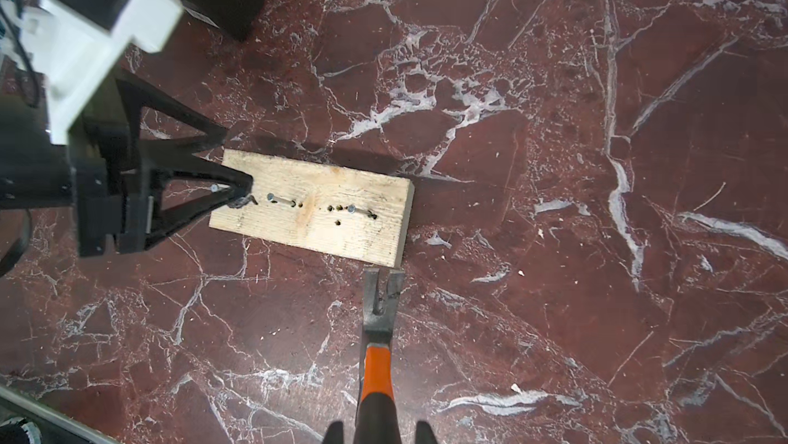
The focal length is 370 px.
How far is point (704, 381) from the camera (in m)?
0.32
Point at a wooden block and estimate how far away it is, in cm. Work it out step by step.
Position in the image: (354, 236)
Edge pixels: (304, 247), (320, 164)
Apparent size = sqrt((320 - 304)**2 + (247 - 164)**2) = 85 px
Real size ~ 7.8 cm
Distance from the camera = focal length * real size / apparent size = 370 * 7.8 / 85 = 34.0 cm
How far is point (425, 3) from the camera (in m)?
0.40
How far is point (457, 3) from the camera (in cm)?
39.4
